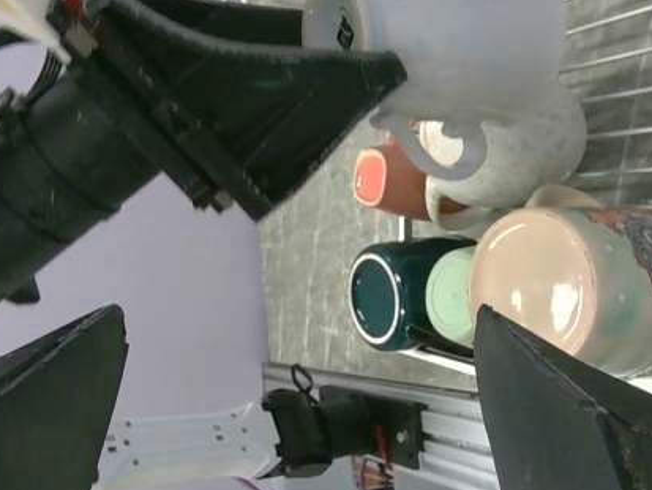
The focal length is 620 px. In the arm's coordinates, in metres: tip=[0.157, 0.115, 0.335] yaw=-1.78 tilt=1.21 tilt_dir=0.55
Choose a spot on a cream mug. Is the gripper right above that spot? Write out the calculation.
Cream mug: pixel (644, 294)
Spot straight below the gripper: right of the picture
Offset right in the picture ≈ -0.028 m
Offset up in the picture ≈ -0.016 m
Picture right, in the arm's axes = (cos(yaw), sin(yaw)) = (cos(-1.78), sin(-1.78)) = (-0.208, -0.978)
Picture up, in the arm's axes = (-sin(yaw), cos(yaw)) = (0.978, -0.208)
Move = offset right × picture right + offset up × picture up = -0.028 × (-0.208, -0.978) + (-0.016) × (0.978, -0.208) = (-0.010, 0.031) m
New position = tip + move = (0.157, 0.115) + (-0.010, 0.031) = (0.147, 0.146) m
Distance to move = √((-0.010)² + 0.031²) = 0.033 m
Lined up (within 0.02 m)? 0.033 ≥ 0.02, so no
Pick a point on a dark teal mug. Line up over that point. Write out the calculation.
Dark teal mug: pixel (389, 275)
Spot straight below the gripper: right of the picture
Offset right in the picture ≈ -0.240 m
Offset up in the picture ≈ -0.043 m
Picture right, in the arm's axes = (cos(yaw), sin(yaw)) = (cos(-1.78), sin(-1.78)) = (-0.208, -0.978)
Picture up, in the arm's axes = (-sin(yaw), cos(yaw)) = (0.978, -0.208)
Move = offset right × picture right + offset up × picture up = -0.240 × (-0.208, -0.978) + (-0.043) × (0.978, -0.208) = (0.008, 0.244) m
New position = tip + move = (0.157, 0.115) + (0.008, 0.244) = (0.165, 0.359) m
Distance to move = √(0.008² + 0.244²) = 0.244 m
Lined up before moving (within 0.02 m)? 0.244 ≥ 0.02, so no
